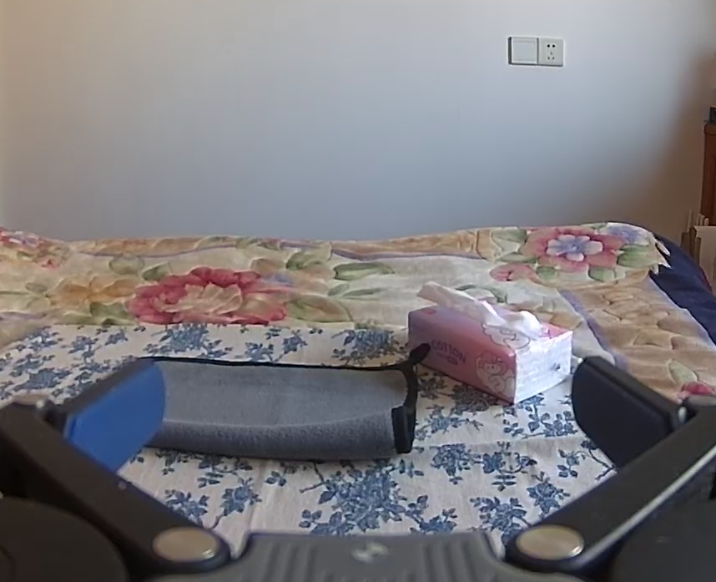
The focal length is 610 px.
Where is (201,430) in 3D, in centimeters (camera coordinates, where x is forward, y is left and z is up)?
(49.8, 13.0, -11.8)

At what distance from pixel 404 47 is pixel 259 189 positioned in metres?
0.633

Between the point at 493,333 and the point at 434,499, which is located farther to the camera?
the point at 493,333

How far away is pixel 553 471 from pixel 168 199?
1748 millimetres

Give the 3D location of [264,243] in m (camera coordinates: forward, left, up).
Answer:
(1.156, 0.175, 0.088)

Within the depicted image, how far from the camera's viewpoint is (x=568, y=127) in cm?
179.4

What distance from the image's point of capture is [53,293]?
0.943 metres

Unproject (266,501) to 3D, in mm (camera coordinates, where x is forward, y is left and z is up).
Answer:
(436, 67, -156)

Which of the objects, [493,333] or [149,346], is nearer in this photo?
[493,333]

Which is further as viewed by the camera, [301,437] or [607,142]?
[607,142]

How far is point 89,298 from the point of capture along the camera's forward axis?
0.936 meters

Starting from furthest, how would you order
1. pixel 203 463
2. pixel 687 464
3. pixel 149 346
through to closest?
1. pixel 149 346
2. pixel 203 463
3. pixel 687 464

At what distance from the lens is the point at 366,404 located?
22.19 inches

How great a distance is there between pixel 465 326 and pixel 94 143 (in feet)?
5.657

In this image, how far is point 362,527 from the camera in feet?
1.332

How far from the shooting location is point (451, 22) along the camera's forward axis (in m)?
1.721

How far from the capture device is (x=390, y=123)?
183.4 centimetres

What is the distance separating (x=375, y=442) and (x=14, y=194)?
203.4 cm

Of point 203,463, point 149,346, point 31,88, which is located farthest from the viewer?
point 31,88

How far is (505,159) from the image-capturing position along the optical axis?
1.842 meters

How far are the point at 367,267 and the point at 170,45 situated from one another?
1203 millimetres

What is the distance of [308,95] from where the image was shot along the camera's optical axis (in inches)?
71.80

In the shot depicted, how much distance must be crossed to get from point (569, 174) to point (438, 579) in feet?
6.369
